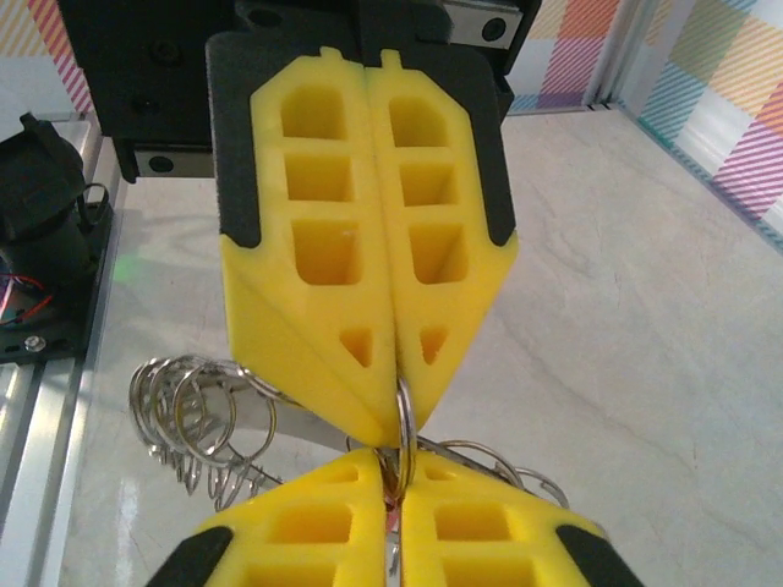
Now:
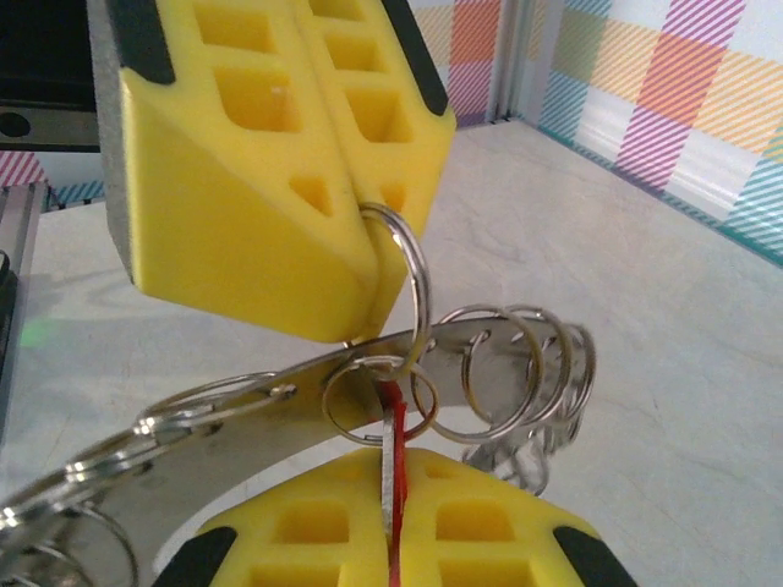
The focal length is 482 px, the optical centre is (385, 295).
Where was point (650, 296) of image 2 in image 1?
[716, 338]
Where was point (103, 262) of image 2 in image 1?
[188, 205]
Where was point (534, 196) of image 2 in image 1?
[617, 203]
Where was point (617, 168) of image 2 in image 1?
[714, 182]
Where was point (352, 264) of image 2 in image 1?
moved
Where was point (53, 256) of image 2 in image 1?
[144, 192]
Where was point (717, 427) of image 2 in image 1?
[753, 491]
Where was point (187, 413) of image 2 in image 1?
moved
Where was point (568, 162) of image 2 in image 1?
[662, 168]
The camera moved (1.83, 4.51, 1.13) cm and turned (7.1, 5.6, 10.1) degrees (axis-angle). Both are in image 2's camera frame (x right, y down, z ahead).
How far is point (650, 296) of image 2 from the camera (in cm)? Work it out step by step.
Same point in image 1: (716, 338)
Lens distortion: small
With the camera's turn undone = (716, 338) rotated by (-7.1, -5.6, -10.1) degrees = (661, 342)
Parallax in y = 342 - 296 = 46 px
Pixels from centre = 342 - 295 = 47 px
Depth = (focal length × move down - pixels from centre × move ahead) / parallax = (482 × 4.51 - 47 × 1.13) / 46 = (2173.82 - 53.11) / 46 = 2120.71 / 46 = 46.1 cm
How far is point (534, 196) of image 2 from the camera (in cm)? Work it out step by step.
Same point in image 1: (617, 203)
Lens distortion: small
With the camera's turn undone = (617, 203) rotated by (-7.1, -5.6, -10.1) degrees = (544, 233)
Parallax in y = 233 - 196 = 37 px
Pixels from centre = 233 - 295 = -62 px
Depth = (focal length × move down - pixels from centre × move ahead) / parallax = (482 × 4.51 - (-62) × 1.13) / 37 = (2173.82 - (-70.06)) / 37 = 2243.88 / 37 = 60.6 cm
